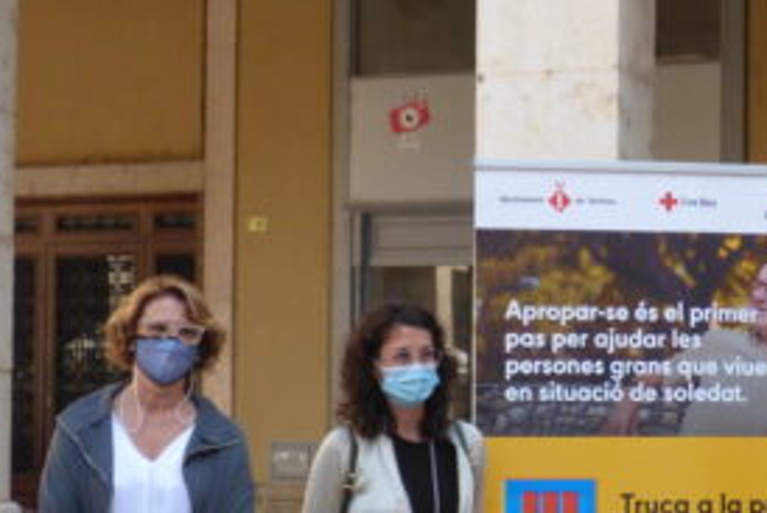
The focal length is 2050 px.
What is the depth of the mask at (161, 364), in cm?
477.0
